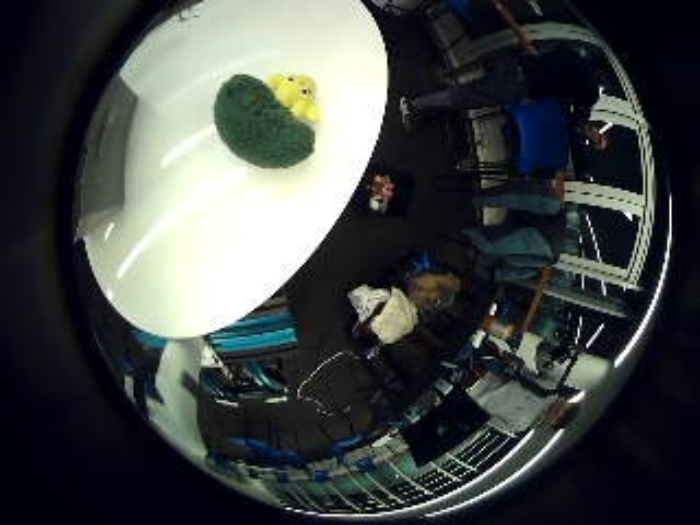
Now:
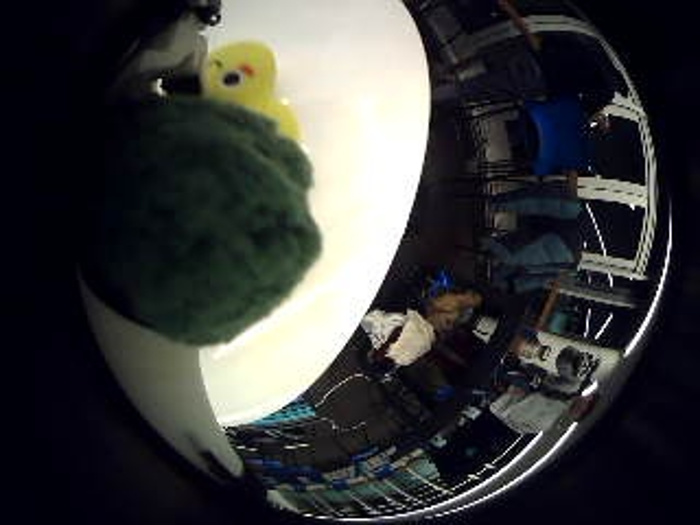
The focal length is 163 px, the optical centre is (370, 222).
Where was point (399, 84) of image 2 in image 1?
[364, 101]
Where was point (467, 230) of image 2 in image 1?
[456, 225]
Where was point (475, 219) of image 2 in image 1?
[466, 216]
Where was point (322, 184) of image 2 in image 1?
[320, 149]
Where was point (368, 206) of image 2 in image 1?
[341, 161]
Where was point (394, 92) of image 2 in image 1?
[360, 107]
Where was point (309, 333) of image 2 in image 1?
[305, 220]
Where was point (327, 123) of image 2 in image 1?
[324, 123]
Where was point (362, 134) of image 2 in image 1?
[340, 128]
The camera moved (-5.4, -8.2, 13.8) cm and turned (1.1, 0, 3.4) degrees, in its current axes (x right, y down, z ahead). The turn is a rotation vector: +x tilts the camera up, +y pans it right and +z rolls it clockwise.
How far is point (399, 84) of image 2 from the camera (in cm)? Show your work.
Match in image 1: (364, 101)
Lens distortion: too large to triangulate
Depth ≈ 13.1 cm
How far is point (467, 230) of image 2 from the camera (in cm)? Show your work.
Match in image 1: (456, 225)
Lens distortion: too large to triangulate
Depth ≈ 163.8 cm
